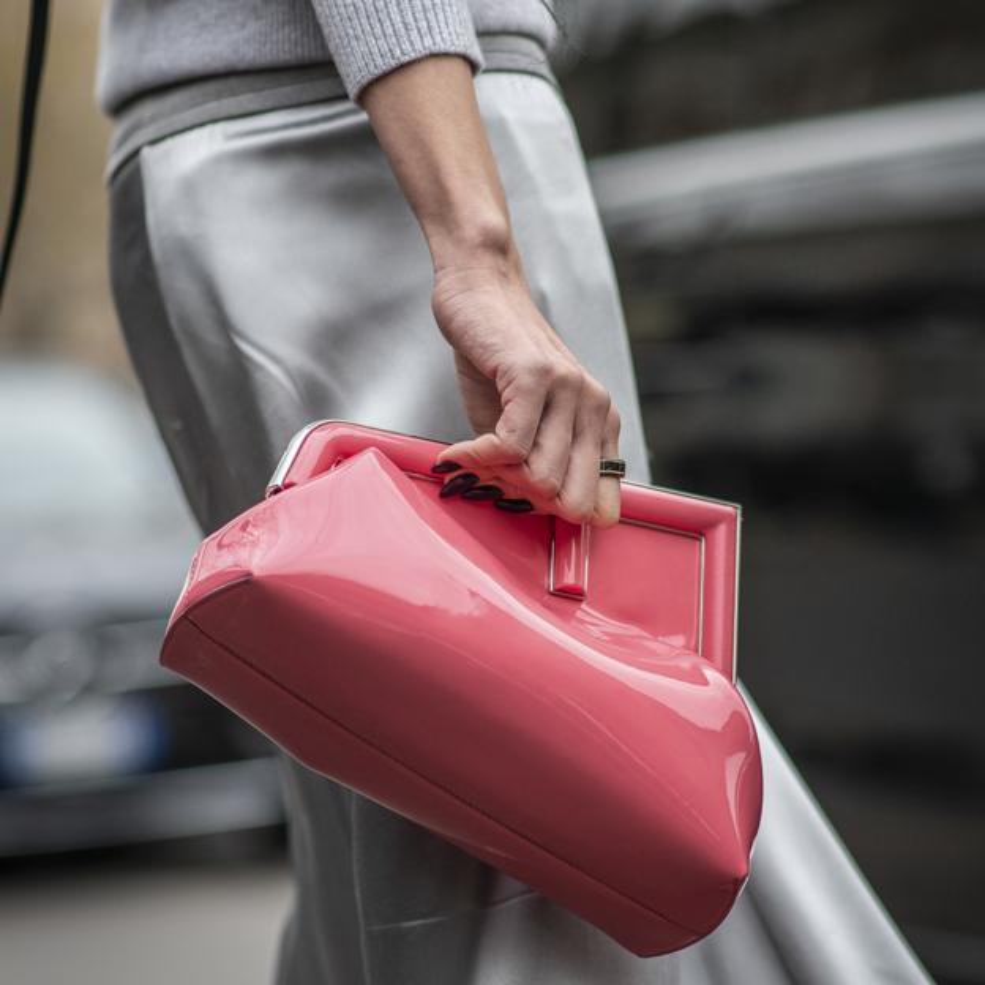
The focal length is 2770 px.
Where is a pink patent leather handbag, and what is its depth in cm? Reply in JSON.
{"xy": [498, 673], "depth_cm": 117.1}
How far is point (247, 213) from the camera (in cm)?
134.2
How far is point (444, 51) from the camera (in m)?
1.27
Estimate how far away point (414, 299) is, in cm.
133.4
